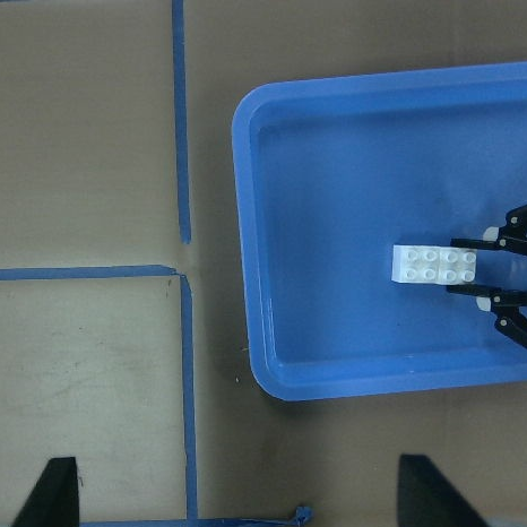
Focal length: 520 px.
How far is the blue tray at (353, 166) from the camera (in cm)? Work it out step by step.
Real size ≈ 26.4 cm
Edges: (393, 74), (418, 389)
Apparent size = sqrt((418 - 393)^2 + (389 - 74)^2) = 316 px
Distance from the camera = focal length * real size / apparent size = 520 * 26.4 / 316 = 43.4 cm
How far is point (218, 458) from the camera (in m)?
0.489
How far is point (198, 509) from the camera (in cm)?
49.4
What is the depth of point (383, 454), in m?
0.487
